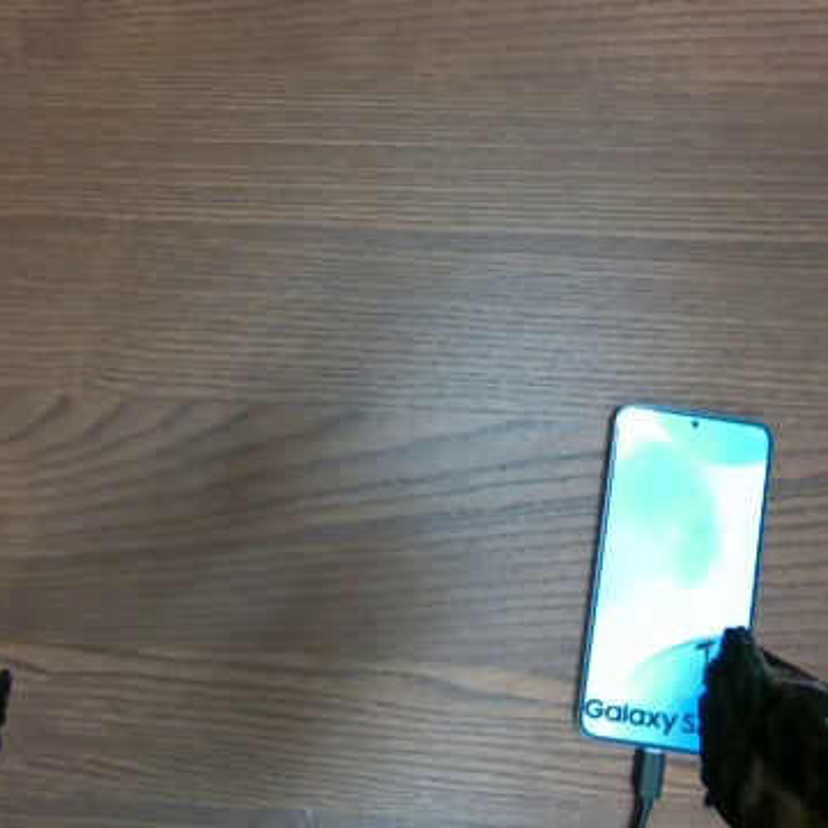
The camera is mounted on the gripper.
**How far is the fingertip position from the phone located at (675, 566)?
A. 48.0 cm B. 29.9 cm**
B

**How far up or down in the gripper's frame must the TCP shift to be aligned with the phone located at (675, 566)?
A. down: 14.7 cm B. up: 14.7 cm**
A

